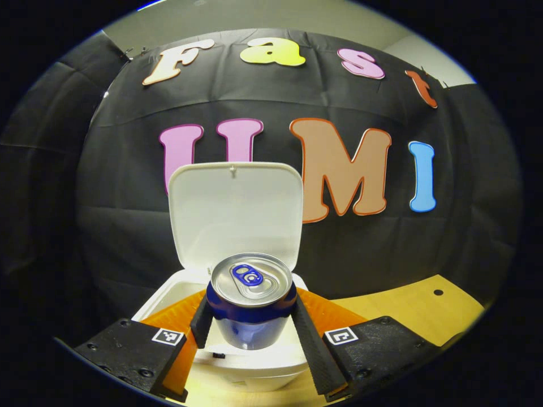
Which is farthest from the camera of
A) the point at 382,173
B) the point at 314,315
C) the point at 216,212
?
the point at 382,173

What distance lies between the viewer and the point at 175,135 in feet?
1.358

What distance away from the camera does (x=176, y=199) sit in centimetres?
20.3

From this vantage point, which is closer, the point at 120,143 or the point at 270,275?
the point at 270,275

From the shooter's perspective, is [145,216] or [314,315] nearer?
[314,315]

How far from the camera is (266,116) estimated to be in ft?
1.359

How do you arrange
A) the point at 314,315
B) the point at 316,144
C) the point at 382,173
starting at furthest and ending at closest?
the point at 382,173, the point at 316,144, the point at 314,315

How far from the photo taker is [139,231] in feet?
1.478

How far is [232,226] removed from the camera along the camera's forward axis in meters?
0.226

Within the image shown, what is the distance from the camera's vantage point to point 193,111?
409 millimetres

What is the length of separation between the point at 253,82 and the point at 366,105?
35.3cm

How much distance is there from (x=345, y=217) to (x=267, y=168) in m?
0.345

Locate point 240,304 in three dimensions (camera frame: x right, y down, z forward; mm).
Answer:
(-17, 69, 90)

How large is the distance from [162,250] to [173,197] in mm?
384

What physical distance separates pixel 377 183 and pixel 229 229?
446 millimetres

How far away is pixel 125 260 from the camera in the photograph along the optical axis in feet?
1.500

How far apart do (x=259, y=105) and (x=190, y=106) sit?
0.662 ft

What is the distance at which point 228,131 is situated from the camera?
0.413 m

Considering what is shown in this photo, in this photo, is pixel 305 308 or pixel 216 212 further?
pixel 216 212

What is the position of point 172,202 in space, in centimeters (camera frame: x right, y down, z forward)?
(-12.6, -0.2, 20.2)

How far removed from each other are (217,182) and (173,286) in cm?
17.2

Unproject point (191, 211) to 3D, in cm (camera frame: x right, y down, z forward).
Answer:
(-10.1, 1.1, 21.1)

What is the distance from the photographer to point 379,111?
41.8 centimetres
